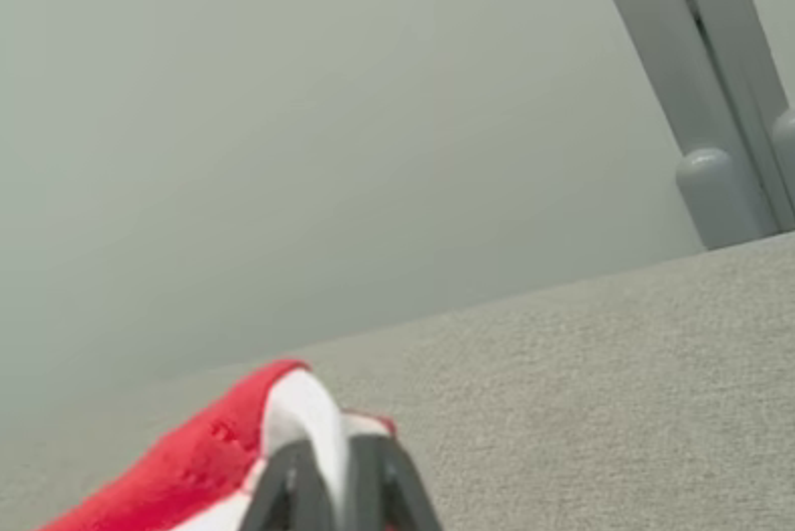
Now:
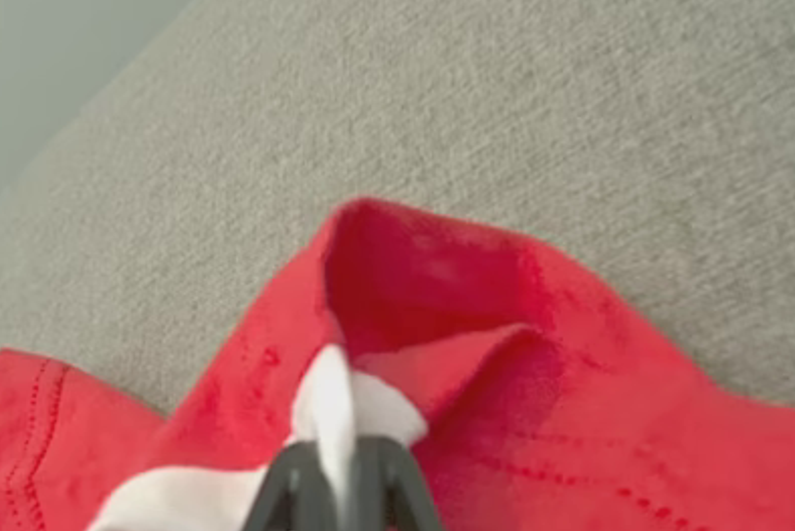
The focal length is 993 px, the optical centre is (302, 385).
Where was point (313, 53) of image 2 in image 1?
[535, 497]
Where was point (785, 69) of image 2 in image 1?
out of view
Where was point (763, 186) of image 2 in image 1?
out of view
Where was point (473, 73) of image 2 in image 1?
out of view
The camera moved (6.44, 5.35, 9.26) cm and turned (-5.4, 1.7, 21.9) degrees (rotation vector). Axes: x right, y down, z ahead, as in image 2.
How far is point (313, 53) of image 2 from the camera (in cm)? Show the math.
Same point in image 1: (535, 497)
Lens distortion: small
With the camera's turn undone = (535, 497) rotated by (5.4, -1.7, -21.9) degrees = (511, 316)
Shift in y = 316 - 53 = 263 px
Pixels from centre = 316 - 385 = -69 px
Depth = (focal length · move down - pixels from centre · move ahead) / shift = (993 · 5.35 - (-69) · 9.26) / 263 = (5312.55 - (-638.94)) / 263 = 5951.49 / 263 = 22.6 cm
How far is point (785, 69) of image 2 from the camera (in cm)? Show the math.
Same point in image 1: out of view, so can't triangulate
Depth by eye ≈ 12.9 cm
